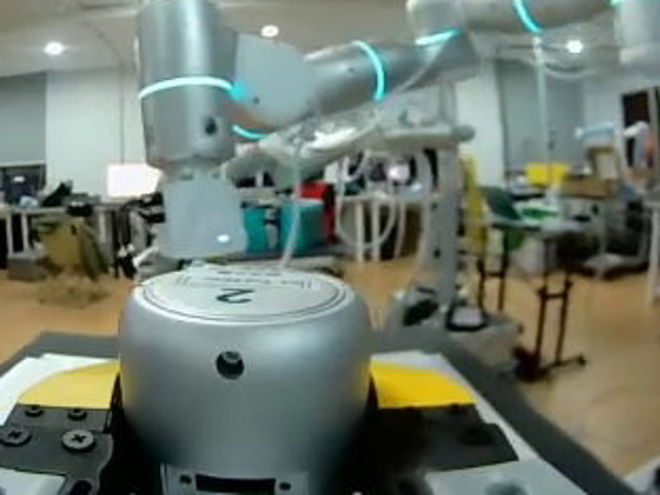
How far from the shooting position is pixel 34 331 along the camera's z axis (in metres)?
2.553

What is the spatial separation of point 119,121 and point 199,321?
521.8 cm

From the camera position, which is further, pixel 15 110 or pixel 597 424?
pixel 15 110

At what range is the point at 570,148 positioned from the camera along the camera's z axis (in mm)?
4527

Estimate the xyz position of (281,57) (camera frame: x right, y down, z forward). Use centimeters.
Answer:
(-5.2, -21.7, 47.9)

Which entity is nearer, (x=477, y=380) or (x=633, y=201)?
(x=477, y=380)

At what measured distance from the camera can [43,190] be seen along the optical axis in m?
4.380

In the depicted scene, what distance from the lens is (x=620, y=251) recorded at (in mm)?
3720

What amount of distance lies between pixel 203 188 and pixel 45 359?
0.393 meters

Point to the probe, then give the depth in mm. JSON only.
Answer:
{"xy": [243, 380], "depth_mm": 71}

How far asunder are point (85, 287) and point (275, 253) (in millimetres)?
3088

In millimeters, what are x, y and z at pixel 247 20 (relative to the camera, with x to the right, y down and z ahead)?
(-734, -2145, 3780)

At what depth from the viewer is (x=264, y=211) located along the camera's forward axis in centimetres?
153.7

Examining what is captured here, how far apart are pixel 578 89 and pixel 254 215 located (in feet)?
15.468

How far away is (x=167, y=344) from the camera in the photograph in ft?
0.234

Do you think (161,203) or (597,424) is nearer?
(161,203)

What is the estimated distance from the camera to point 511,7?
55.2cm

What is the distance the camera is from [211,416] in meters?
0.071
